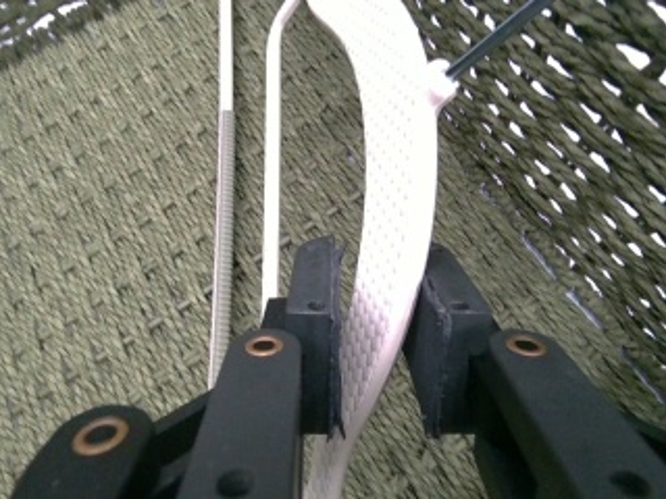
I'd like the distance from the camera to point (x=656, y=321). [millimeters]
~154 millimeters
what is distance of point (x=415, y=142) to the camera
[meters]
~0.079 meters
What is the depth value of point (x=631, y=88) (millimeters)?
~113 millimeters
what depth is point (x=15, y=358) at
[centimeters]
~18.8 centimeters
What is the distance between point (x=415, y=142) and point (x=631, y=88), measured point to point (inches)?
~2.9 inches
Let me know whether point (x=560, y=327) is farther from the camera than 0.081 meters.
yes
